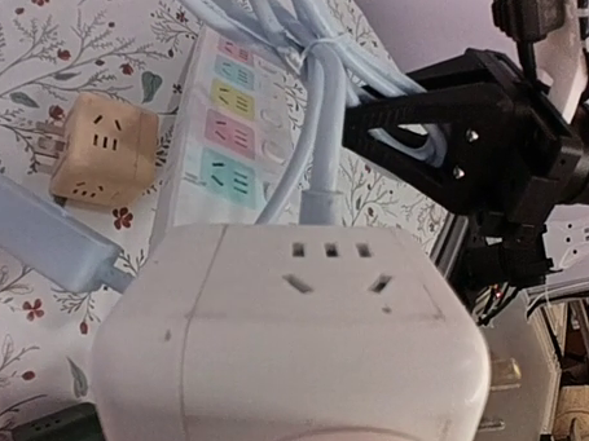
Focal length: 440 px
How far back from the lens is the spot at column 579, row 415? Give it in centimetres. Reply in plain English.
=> The spot at column 579, row 415 sits about 146.1cm away.
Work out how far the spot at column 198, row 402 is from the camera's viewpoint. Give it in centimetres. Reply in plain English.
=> Roughly 5.4cm.
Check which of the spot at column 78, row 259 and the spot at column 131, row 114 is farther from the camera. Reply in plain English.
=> That would be the spot at column 131, row 114.
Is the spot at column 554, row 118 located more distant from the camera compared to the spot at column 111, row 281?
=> no
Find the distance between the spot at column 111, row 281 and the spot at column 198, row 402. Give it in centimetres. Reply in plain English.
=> 16.8cm or so.
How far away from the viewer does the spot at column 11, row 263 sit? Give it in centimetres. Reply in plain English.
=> Close to 23.9cm.
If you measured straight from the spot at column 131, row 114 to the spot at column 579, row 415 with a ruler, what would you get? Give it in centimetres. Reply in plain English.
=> It's about 197.3cm.
